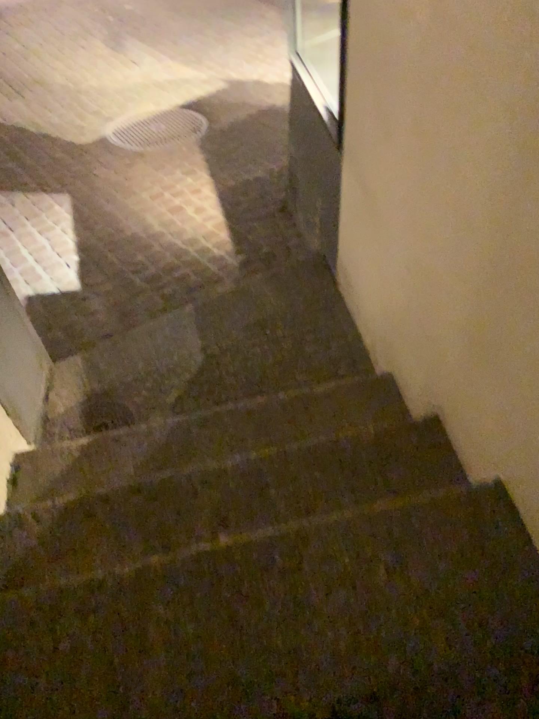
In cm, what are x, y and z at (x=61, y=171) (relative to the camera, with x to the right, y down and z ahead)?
(-135, -118, 388)

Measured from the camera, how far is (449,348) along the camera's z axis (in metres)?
1.52

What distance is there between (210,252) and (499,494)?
7.16 feet

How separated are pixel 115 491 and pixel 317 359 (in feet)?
3.31

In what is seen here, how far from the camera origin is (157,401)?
2.22 meters

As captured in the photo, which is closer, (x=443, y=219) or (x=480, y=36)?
(x=480, y=36)

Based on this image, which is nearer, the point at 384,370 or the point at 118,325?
the point at 384,370

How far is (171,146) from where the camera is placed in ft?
13.6

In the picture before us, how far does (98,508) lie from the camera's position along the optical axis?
1570 millimetres

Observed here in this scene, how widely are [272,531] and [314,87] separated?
2.12m

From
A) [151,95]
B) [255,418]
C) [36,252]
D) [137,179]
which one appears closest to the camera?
[255,418]

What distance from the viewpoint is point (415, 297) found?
1723 millimetres

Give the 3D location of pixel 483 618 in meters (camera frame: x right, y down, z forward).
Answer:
(0.41, 0.50, 1.12)

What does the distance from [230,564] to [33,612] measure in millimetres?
414

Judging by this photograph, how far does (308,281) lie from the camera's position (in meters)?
2.76

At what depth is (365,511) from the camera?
1454mm

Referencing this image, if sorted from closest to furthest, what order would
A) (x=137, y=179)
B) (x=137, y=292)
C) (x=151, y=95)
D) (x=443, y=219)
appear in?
1. (x=443, y=219)
2. (x=137, y=292)
3. (x=137, y=179)
4. (x=151, y=95)

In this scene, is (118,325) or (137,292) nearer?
(118,325)

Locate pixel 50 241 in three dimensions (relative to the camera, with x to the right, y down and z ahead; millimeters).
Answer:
(-1195, -606, 3250)

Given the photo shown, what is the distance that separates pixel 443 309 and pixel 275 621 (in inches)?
33.5

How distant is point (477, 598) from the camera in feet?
3.76

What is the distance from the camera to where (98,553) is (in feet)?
4.72

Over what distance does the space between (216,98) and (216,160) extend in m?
1.20
